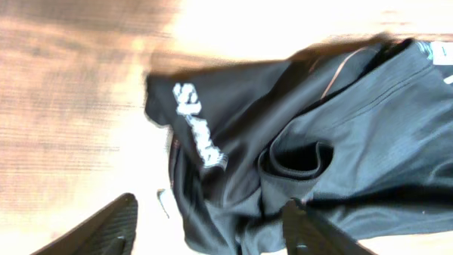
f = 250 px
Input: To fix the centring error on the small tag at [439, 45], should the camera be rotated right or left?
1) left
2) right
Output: 2) right
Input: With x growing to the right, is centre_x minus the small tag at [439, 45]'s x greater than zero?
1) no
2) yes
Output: 1) no
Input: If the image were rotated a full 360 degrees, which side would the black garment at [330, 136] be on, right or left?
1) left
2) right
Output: 2) right
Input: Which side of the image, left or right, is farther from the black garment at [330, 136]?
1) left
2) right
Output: 1) left
